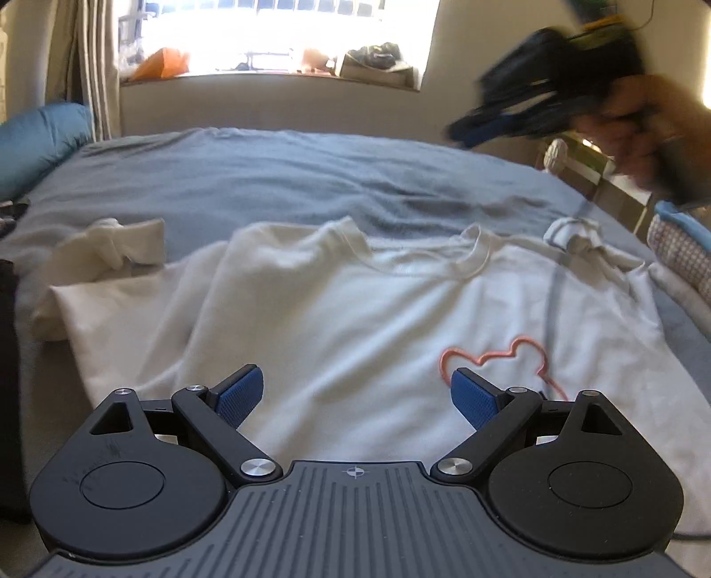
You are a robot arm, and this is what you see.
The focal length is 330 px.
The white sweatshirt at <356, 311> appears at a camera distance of 25 cm.
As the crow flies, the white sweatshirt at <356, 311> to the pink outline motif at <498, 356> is 12 cm.
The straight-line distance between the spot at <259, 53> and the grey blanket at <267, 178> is 181 cm.
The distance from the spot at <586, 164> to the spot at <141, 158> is 173 cm.
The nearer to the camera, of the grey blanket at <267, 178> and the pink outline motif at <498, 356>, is the pink outline motif.
